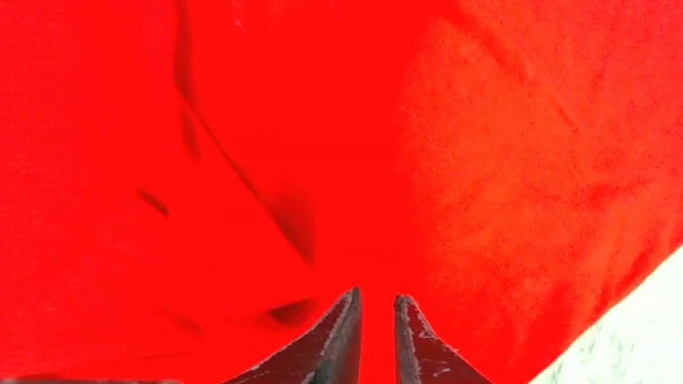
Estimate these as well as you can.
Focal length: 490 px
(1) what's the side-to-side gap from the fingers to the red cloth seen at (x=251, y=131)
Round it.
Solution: 5 cm to the left
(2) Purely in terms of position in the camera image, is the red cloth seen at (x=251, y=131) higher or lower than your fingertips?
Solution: Higher
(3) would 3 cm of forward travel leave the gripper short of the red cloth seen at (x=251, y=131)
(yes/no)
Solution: Yes
